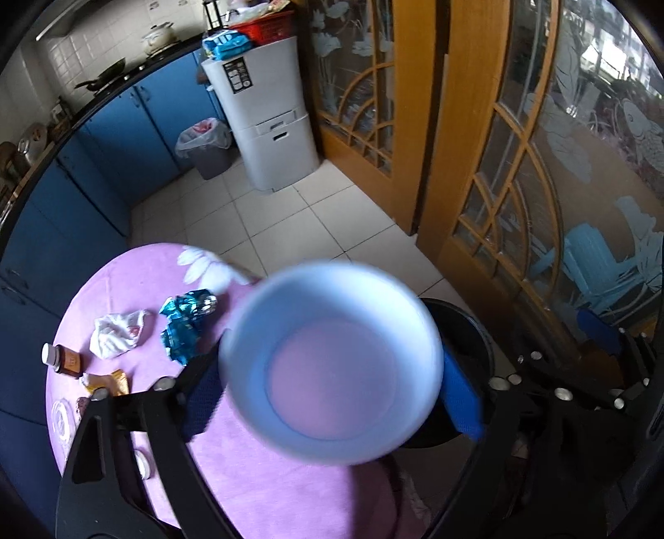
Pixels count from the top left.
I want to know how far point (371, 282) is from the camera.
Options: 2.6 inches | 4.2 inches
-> 4.2 inches
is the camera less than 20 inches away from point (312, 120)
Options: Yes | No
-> No
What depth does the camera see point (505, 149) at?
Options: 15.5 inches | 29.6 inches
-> 15.5 inches
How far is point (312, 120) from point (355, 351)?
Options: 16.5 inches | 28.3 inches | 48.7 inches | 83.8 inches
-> 48.7 inches
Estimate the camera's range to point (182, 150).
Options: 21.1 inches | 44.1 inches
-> 44.1 inches
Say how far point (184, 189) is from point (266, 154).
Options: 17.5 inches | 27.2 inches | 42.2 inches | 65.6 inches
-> 27.2 inches
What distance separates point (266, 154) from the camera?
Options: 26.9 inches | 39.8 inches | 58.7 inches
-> 39.8 inches
